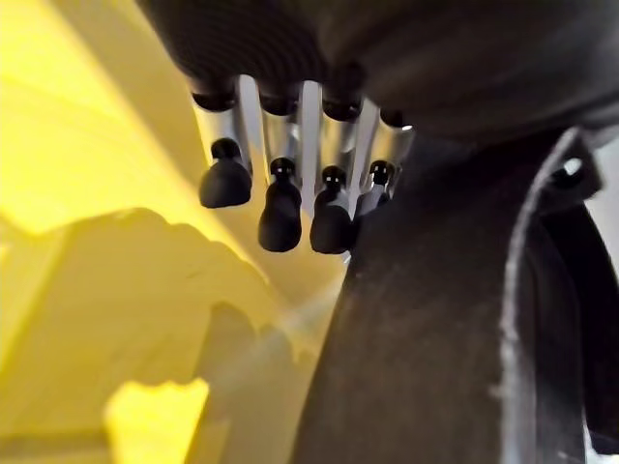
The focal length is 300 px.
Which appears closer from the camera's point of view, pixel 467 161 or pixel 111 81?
pixel 467 161

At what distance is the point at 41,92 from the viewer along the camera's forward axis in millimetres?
137

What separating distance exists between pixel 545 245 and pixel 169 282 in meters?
0.15

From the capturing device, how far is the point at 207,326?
0.529 feet

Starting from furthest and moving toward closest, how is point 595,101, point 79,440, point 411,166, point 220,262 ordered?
1. point 220,262
2. point 79,440
3. point 411,166
4. point 595,101

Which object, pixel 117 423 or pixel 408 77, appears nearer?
pixel 408 77

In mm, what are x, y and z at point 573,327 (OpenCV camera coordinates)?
(61, 19, 72)

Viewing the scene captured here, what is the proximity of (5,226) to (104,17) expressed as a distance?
12.3 cm

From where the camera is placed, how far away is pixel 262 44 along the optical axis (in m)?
0.05

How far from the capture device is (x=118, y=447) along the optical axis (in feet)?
0.43

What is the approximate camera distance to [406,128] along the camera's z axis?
75mm

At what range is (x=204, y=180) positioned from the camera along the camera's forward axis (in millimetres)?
107

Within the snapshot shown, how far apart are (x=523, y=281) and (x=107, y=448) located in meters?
0.17

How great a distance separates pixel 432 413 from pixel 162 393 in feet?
0.45

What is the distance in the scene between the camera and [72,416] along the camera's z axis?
125 mm

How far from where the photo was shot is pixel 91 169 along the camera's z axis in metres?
0.15

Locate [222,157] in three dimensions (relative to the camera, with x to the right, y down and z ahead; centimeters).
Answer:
(-3.3, -3.3, 10.8)

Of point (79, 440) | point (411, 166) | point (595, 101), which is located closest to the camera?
point (595, 101)

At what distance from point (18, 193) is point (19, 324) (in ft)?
0.18

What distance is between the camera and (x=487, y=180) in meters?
0.06

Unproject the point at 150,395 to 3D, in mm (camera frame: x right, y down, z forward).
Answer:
(-77, 69, 142)

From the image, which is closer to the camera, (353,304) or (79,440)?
(353,304)
